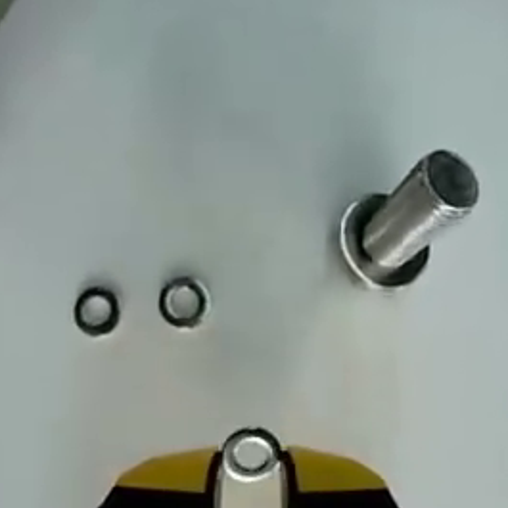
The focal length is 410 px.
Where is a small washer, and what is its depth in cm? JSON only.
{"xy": [96, 311], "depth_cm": 15.0}
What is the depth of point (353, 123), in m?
0.173
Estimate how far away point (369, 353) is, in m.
0.146
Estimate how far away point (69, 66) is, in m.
0.184
